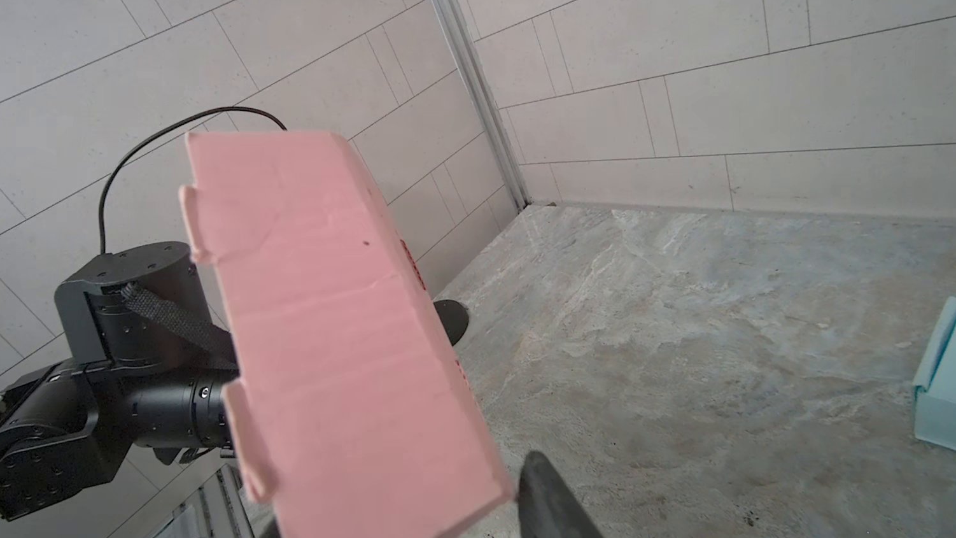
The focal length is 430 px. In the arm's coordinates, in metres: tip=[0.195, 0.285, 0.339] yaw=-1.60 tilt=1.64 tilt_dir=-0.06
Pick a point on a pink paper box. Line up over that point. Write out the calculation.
Pink paper box: pixel (365, 445)
Where the gripper would land: (415, 478)
Error right in the image ≈ 0.001 m
Error up in the image ≈ -0.011 m (measured in the arm's xy plane; from this camera angle, the point appears above the landing spot)
Image right, in the arm's axes = (cos(yaw), sin(yaw)) = (cos(-1.60), sin(-1.60)) = (-0.029, -1.000)
Image up, in the arm's axes = (-sin(yaw), cos(yaw)) = (1.000, -0.029)
Move = error right · image right + error up · image up = 0.001 · (-0.029, -1.000) + (-0.011) · (1.000, -0.029) = (-0.011, -0.001) m
New position = tip + move = (0.195, 0.285) + (-0.011, -0.001) = (0.184, 0.284) m
Length of the move = √((-0.011)² + (-0.001)²) = 0.011 m
Lined up before moving (within 0.02 m)? 0.011 < 0.02, so yes
